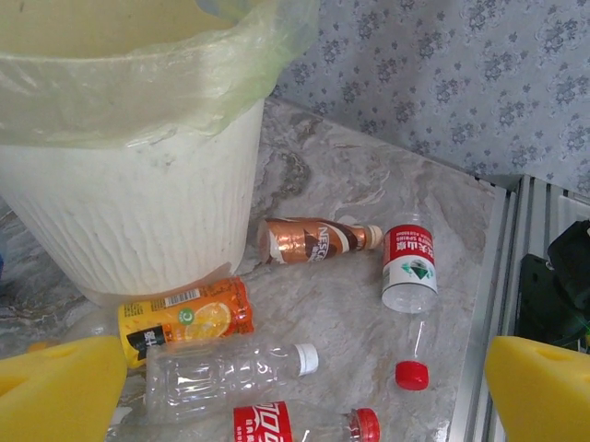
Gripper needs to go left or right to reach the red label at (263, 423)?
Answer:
left
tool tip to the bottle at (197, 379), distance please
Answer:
roughly 25.5 centimetres
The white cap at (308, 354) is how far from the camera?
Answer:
roughly 36.1 centimetres
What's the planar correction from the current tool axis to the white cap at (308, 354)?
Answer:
right by 0.5 centimetres, then down by 20.4 centimetres
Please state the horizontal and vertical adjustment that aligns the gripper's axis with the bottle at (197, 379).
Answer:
left by 9.1 centimetres, then down by 18.5 centimetres
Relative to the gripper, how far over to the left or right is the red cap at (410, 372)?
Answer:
right by 10.6 centimetres
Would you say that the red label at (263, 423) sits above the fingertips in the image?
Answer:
no
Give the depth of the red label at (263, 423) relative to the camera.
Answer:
roughly 29.1 centimetres
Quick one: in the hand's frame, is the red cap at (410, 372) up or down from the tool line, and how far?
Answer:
down by 21.4 centimetres
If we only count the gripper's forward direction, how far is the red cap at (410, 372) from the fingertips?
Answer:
roughly 18.7 centimetres
